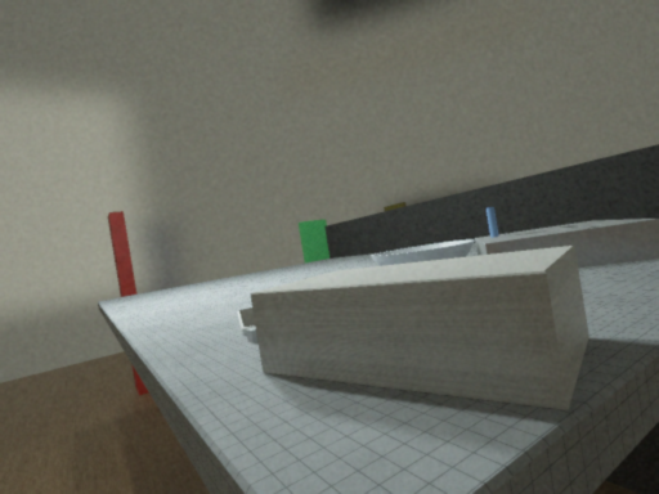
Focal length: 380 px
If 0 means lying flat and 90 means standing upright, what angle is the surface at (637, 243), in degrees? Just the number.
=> 90
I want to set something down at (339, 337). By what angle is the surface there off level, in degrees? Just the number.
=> 90
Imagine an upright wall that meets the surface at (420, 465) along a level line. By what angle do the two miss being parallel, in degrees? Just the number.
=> 90
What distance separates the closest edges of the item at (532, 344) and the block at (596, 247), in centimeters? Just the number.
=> 24.5
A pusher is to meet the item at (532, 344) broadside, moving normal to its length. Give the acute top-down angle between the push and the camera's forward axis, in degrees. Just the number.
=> 39
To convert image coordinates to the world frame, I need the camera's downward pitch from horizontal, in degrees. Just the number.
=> 0
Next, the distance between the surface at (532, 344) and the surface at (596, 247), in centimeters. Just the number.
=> 37.9
